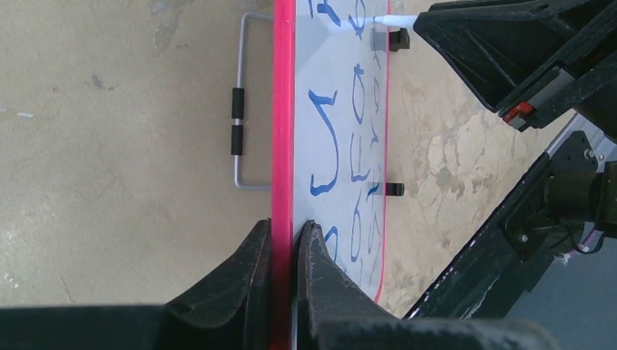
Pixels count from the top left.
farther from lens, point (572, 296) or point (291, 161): Point (572, 296)
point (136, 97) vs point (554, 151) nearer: Point (136, 97)
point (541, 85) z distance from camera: 21.9cm
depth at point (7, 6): 26.7cm
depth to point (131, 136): 30.7cm
